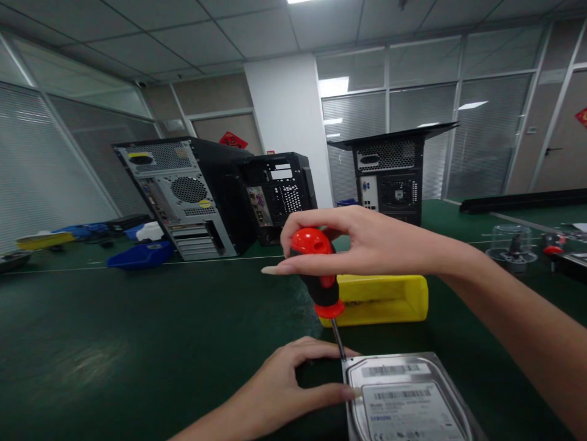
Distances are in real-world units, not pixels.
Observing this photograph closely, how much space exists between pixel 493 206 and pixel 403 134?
63.5cm

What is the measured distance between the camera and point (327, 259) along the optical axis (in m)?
0.113

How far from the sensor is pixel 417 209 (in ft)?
1.513

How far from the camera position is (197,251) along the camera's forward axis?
62.5 centimetres

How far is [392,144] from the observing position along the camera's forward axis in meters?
0.430

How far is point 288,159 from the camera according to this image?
1.671 ft

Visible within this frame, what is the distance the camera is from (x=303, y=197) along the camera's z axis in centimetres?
55.4

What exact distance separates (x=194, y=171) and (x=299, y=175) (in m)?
0.256

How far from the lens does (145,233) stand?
986 millimetres

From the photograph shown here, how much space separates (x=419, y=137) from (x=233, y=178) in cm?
49.6

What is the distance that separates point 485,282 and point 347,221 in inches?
3.64

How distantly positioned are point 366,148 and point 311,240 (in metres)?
0.452

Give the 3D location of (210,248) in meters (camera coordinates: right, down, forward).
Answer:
(-0.237, 0.111, 0.610)

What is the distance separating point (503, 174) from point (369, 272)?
4952mm

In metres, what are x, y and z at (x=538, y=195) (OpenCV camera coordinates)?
(0.988, -0.135, 0.624)

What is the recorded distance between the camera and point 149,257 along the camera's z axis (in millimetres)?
626

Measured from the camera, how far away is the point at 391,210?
0.497 m

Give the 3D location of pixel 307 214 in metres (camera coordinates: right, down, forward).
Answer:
(0.011, -0.006, 0.137)
